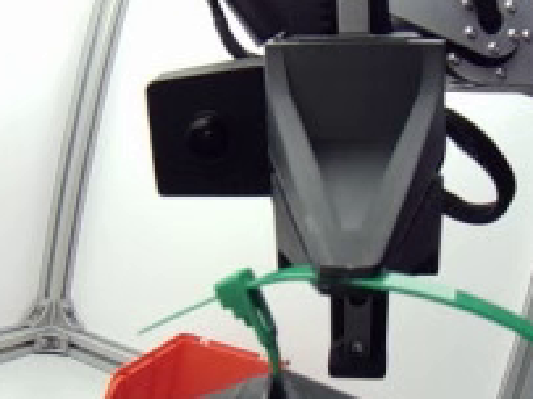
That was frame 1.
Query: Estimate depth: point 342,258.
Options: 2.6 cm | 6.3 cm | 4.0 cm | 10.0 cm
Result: 10.0 cm
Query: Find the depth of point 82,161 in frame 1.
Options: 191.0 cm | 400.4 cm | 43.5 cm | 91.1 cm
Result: 91.1 cm
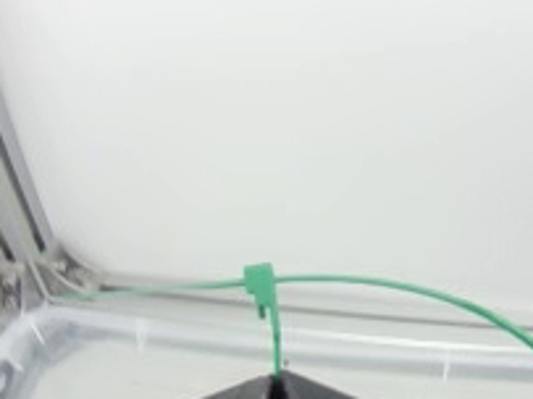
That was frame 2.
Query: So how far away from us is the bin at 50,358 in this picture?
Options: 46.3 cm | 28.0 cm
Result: 46.3 cm
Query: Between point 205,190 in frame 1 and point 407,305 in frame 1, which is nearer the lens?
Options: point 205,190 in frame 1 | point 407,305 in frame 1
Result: point 205,190 in frame 1
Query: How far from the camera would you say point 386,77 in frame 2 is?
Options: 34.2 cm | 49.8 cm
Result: 34.2 cm
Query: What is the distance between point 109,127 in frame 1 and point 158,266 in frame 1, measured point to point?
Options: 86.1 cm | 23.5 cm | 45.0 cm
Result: 23.5 cm
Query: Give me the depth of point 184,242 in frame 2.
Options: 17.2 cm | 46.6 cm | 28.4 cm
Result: 46.6 cm
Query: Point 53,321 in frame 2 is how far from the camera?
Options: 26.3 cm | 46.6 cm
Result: 46.6 cm
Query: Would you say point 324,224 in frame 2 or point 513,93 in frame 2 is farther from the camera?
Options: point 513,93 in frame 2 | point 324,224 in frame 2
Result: point 324,224 in frame 2
